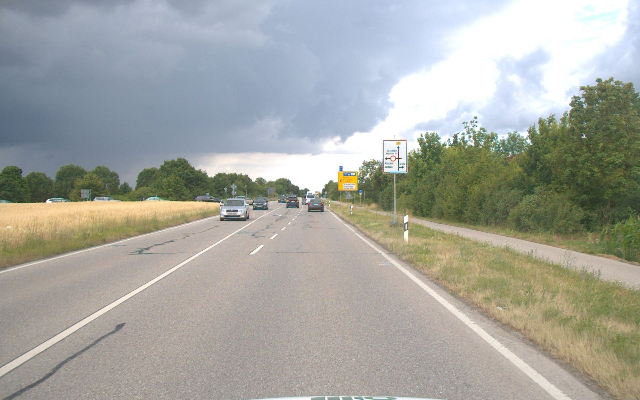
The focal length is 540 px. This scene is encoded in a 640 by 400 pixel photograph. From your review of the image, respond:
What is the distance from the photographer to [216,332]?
614 cm

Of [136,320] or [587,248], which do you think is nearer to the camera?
[136,320]

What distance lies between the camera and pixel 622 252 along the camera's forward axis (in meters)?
16.6

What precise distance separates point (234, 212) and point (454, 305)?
29.7 meters

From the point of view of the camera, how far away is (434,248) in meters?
14.6

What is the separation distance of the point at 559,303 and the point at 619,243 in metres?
11.0

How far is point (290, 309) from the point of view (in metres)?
7.43

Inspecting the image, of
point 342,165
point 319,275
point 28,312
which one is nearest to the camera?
point 28,312

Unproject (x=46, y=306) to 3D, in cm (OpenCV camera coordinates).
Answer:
(-402, 151, 778)

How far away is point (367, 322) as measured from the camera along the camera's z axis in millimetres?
6673

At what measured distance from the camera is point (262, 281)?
9840 mm

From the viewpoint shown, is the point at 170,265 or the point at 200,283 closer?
the point at 200,283

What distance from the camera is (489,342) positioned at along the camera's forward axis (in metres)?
5.85

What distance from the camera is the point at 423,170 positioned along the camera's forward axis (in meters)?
54.8

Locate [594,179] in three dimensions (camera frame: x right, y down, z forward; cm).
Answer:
(1217, -76, 2434)

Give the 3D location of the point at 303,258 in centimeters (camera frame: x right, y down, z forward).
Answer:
(-57, 150, 1383)

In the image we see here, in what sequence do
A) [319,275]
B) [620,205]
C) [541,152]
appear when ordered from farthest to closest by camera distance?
[541,152] > [620,205] > [319,275]

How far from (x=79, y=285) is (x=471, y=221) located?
27659 millimetres

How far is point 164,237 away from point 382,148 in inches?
448

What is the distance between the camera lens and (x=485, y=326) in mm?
6598

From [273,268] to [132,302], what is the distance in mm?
4222

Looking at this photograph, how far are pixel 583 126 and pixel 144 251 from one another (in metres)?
19.0

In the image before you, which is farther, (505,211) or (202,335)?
(505,211)
